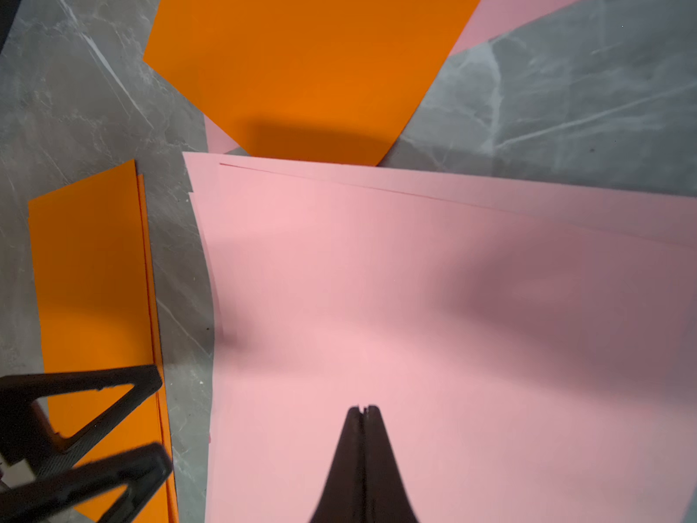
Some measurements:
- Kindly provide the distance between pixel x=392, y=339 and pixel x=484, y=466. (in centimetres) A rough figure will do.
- 6 centimeters
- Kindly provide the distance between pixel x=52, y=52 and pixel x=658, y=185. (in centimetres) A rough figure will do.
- 48 centimeters
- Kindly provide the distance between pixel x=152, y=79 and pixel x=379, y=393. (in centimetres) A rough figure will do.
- 26 centimeters
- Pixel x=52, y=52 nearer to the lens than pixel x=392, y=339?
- no
